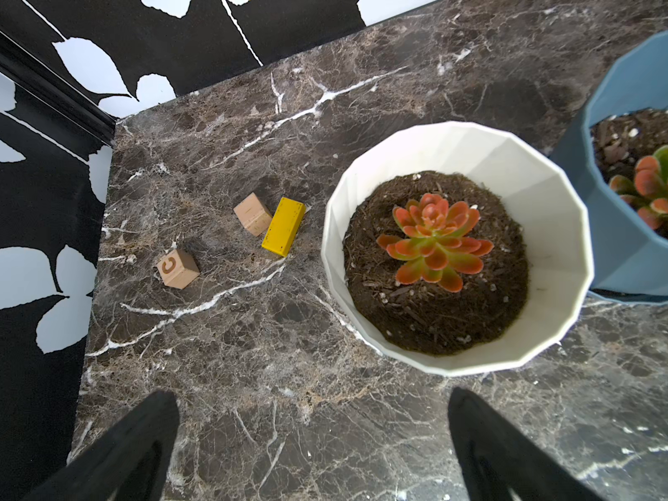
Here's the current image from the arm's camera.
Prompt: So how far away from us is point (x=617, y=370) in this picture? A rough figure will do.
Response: 24 cm.

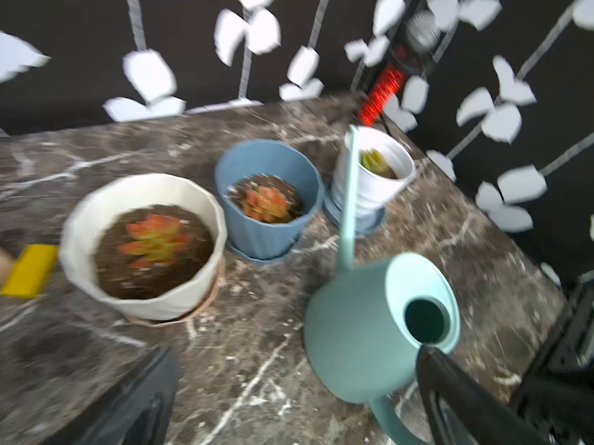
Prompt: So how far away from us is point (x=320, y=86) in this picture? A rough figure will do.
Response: 73 cm.

